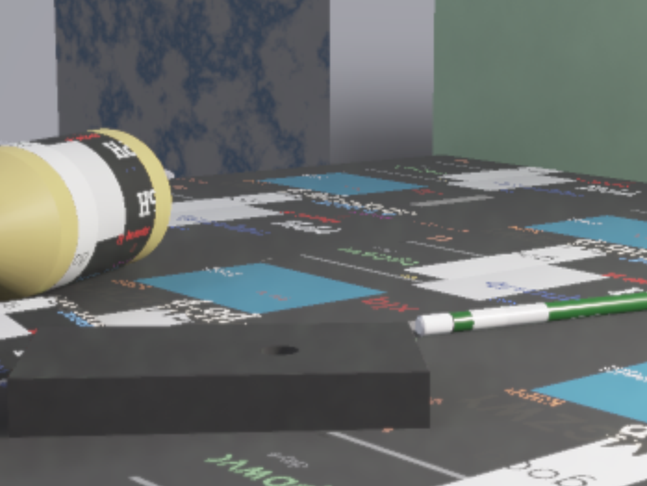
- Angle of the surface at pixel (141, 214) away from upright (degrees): 4
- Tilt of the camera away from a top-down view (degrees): 80
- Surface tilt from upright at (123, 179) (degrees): 27
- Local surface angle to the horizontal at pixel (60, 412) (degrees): 90
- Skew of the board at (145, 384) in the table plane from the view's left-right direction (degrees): 2
